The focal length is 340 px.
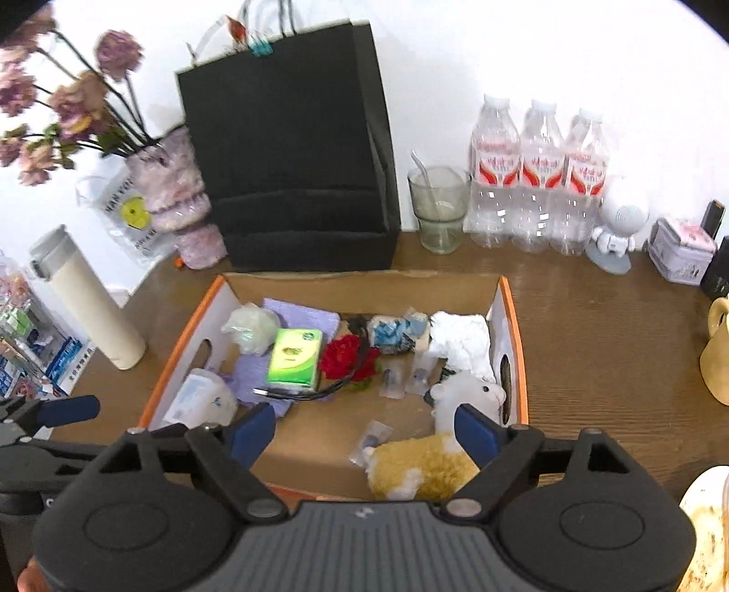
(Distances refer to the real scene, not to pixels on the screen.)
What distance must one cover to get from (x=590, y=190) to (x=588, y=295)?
0.468ft

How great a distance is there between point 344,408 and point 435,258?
25.9 cm

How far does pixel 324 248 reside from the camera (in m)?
0.450

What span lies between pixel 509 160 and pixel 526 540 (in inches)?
16.82

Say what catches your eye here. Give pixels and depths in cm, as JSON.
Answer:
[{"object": "plush toy", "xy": [437, 450], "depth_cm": 23.3}, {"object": "cream flask", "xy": [86, 300], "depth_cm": 31.7}, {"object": "wooden counter", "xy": [592, 328], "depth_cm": 34.7}, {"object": "green tissue pack", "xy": [295, 358], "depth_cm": 33.9}, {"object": "red flower", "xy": [346, 358], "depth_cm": 32.8}, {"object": "purple cloth", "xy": [300, 318], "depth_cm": 39.8}]

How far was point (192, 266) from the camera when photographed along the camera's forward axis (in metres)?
0.536

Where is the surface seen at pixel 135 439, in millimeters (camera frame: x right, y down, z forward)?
(-63, 30, 74)

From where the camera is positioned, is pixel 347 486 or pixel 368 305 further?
pixel 368 305

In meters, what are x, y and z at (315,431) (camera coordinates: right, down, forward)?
(-0.048, 0.099, 0.315)

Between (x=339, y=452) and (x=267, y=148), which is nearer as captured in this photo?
(x=339, y=452)

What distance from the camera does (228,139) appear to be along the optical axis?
35.3 centimetres

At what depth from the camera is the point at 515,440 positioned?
0.083 metres

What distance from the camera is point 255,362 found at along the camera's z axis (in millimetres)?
366

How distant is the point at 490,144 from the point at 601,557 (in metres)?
0.431

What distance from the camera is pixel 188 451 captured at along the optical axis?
77 millimetres

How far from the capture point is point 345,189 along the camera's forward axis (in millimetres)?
377

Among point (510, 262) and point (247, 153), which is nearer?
point (247, 153)

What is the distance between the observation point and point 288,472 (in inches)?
11.44
